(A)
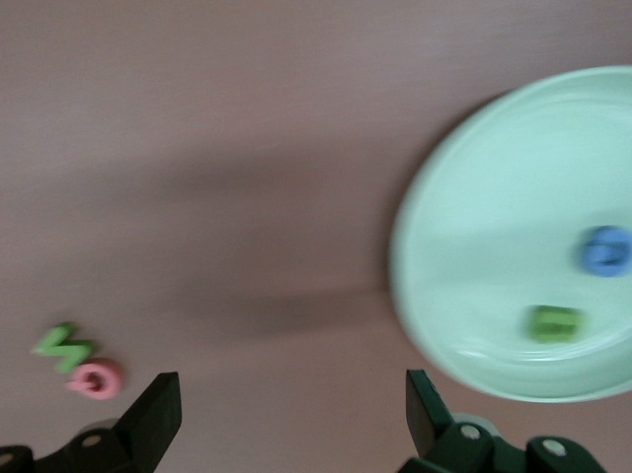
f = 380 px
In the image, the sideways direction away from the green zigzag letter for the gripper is right.
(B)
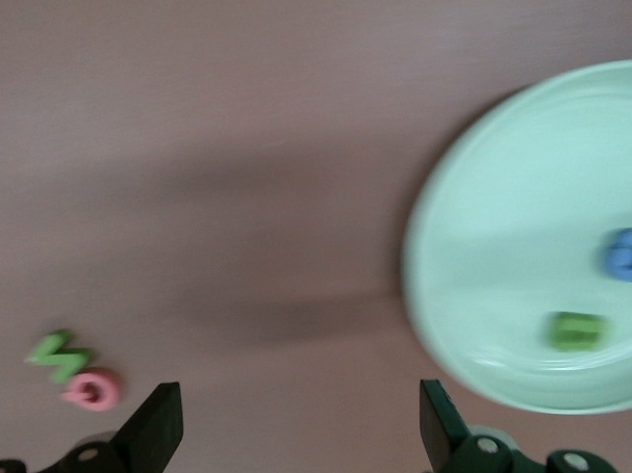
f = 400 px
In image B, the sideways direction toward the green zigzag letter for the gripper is left.
